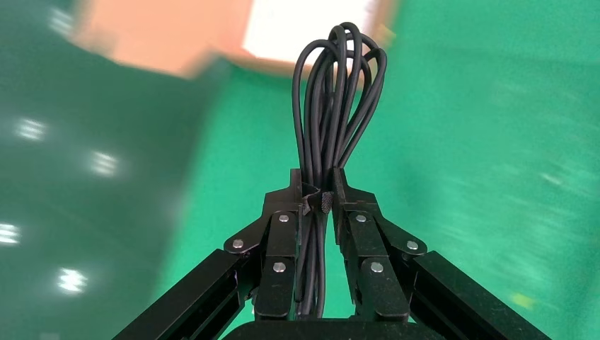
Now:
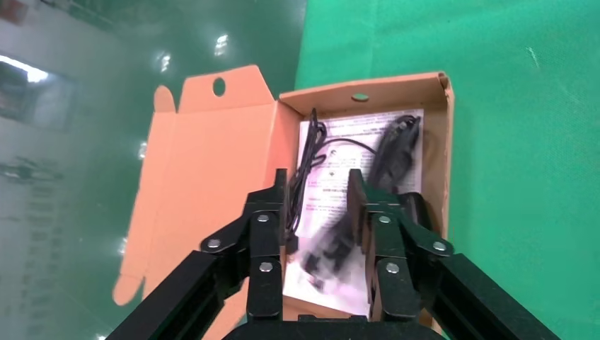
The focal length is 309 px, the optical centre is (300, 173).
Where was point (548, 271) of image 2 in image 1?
[461, 17]
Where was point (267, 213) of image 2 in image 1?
on the gripper
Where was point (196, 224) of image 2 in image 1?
out of view
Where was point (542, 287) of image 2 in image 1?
[454, 28]
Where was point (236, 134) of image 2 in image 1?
out of view
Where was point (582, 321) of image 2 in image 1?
[472, 49]
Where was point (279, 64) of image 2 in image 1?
out of view
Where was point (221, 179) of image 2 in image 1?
out of view
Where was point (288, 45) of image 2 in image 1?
out of view
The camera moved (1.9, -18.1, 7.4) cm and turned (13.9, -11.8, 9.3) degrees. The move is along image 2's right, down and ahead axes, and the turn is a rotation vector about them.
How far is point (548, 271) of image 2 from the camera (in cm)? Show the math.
Match in image 1: (461, 17)
Lens distortion: small
Without the rotation = (461, 17) rotated by (-13.9, 11.8, -9.3) degrees = (506, 60)
Shift in y = 60 - 271 = -211 px
Pixels from centre = 60 - 173 = -113 px
Depth = (focal length · move down - pixels from centre · move ahead) / shift = (309 · (-18.1) - (-113) · 7.4) / (-211) = (-5592.9 - (-836.2)) / (-211) = -4756.7 / (-211) = 22.5 cm
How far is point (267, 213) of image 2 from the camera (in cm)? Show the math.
Match in image 1: it moves with the camera, so can't triangulate
Depth ≈ 12.4 cm
